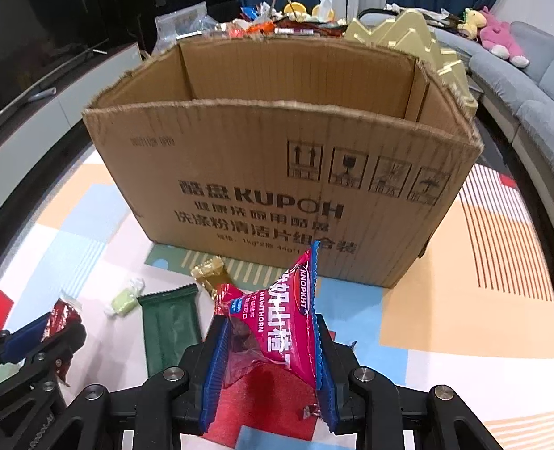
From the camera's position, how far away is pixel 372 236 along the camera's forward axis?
0.166 metres

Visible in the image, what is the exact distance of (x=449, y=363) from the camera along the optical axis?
0.565ft

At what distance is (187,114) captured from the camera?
0.124m

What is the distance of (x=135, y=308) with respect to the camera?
20.9 cm

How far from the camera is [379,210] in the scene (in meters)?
0.147

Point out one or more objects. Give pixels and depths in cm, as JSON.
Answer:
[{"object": "open cardboard box", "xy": [282, 191], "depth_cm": 15.4}, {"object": "pale green candy", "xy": [123, 302], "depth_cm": 20.3}, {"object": "pink hawthorn snack bag", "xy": [286, 325], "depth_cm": 9.3}]

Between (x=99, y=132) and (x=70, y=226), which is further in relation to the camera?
(x=70, y=226)

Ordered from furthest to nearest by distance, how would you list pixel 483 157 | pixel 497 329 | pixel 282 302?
pixel 483 157
pixel 497 329
pixel 282 302

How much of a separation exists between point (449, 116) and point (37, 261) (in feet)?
1.409

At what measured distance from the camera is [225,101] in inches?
4.61

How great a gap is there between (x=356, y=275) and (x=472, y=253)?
14.9 cm

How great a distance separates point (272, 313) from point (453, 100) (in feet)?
0.531

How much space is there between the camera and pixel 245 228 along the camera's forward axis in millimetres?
194

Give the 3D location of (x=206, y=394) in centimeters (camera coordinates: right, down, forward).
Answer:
(-1.9, 4.6, 6.4)

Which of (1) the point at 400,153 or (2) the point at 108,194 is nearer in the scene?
(1) the point at 400,153

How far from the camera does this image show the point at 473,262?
0.760ft

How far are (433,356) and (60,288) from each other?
0.363 meters

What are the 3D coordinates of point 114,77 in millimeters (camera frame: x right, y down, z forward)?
(-881, -837, 1172)
